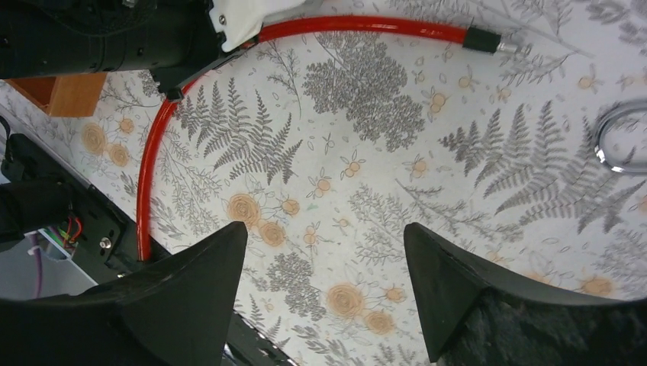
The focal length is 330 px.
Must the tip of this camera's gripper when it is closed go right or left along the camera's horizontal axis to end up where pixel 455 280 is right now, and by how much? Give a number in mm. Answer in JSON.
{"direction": "right", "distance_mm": 36}

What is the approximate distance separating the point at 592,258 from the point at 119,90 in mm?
504

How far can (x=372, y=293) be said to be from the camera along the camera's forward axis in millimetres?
342

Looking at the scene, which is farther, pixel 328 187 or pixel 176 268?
pixel 328 187

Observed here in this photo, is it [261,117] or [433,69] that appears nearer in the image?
[433,69]

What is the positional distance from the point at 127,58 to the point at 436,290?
0.196m

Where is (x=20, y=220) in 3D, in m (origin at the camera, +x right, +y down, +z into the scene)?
(-0.341, 0.038, 0.363)

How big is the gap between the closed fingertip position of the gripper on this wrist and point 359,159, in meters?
0.175

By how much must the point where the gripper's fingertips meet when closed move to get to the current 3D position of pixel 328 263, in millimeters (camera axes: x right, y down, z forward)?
(3, 63, 199)

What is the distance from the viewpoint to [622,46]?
24.3 cm

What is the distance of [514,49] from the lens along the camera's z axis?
0.859ft

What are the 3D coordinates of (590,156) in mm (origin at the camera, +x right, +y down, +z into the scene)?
(212, -24, 263)

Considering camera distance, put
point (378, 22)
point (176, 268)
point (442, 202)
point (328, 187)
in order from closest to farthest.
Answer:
point (176, 268), point (378, 22), point (442, 202), point (328, 187)

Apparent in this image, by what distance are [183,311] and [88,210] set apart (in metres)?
0.424

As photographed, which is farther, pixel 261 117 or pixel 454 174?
pixel 261 117

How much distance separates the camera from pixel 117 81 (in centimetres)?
37.3

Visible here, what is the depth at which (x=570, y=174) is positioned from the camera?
269 mm

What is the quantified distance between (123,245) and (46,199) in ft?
0.327

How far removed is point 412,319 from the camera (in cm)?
33.5

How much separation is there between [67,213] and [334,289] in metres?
0.351

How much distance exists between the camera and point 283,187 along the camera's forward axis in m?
0.344

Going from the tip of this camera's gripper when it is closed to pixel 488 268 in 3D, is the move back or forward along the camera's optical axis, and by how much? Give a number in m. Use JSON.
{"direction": "back", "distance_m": 0.059}

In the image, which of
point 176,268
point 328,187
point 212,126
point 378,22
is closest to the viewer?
point 176,268

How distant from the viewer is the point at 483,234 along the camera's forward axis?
299mm

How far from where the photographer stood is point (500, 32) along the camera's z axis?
0.261 meters

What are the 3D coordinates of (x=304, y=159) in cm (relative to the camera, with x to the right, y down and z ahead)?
(-2.2, -2.7, 33.1)

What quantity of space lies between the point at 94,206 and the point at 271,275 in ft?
0.810
